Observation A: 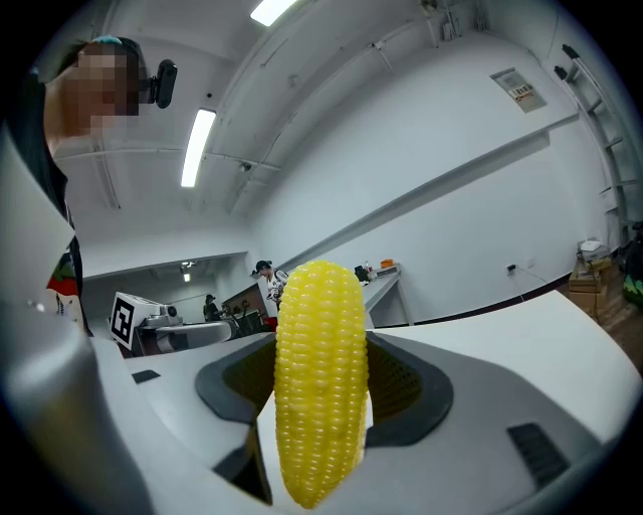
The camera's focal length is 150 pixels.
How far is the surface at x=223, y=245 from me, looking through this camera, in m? 2.92 m.
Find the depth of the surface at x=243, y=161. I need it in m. 2.04 m.
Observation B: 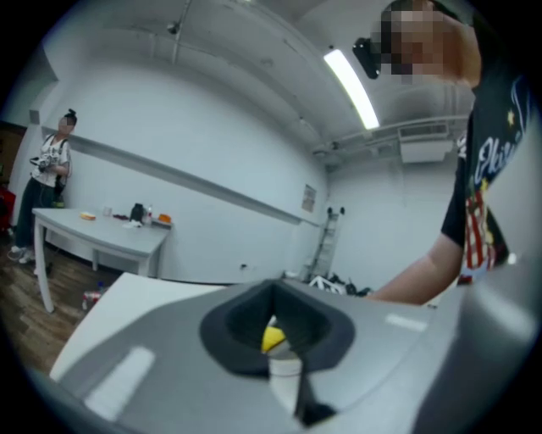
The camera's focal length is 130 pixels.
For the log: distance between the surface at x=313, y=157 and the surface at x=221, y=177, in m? 2.37 m.
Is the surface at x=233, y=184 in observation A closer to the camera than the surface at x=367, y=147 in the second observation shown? No.
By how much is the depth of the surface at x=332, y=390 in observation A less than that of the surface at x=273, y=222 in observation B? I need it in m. 2.35 m.
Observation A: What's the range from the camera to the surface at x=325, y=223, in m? 2.10 m.
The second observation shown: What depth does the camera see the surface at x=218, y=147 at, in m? 1.60 m.
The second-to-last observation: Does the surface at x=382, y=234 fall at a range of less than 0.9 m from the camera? No.
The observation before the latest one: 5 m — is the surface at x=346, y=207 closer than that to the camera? Yes.
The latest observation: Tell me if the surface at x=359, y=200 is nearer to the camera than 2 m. No.
